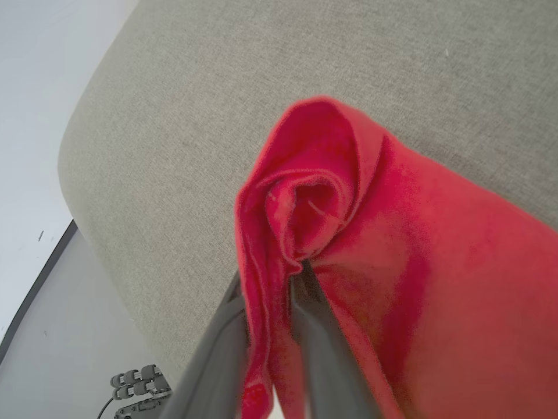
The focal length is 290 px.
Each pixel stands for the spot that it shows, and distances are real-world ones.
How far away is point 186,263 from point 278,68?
0.161 metres

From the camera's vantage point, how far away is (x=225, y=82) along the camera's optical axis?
24.6cm

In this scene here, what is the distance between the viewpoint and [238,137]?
0.725 ft

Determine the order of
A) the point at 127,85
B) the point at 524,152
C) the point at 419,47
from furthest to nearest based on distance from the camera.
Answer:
the point at 127,85
the point at 419,47
the point at 524,152

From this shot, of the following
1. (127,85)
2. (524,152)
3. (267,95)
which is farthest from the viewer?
(127,85)

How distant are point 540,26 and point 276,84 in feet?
0.478

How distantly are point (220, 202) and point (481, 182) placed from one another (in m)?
0.160

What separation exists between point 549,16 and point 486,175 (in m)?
0.080

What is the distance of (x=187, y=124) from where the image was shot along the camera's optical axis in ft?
0.860

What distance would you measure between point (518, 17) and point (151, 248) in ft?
0.922

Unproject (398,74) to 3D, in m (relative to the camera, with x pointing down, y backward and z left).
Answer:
(-0.074, -0.163, -0.065)

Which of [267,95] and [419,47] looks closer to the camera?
[419,47]

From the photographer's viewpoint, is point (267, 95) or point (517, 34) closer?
point (517, 34)

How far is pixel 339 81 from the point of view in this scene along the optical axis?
18.2 centimetres

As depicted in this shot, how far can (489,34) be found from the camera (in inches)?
5.63

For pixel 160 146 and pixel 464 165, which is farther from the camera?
pixel 160 146

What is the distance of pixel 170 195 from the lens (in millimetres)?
251

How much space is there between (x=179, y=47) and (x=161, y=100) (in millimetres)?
62

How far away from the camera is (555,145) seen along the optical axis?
116 millimetres

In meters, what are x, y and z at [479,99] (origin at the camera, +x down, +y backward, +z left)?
(-0.051, -0.137, -0.093)

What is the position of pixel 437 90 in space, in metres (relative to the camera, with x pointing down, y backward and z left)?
(-0.059, -0.148, -0.079)

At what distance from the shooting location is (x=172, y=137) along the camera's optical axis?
0.883ft

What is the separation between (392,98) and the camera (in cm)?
16.0
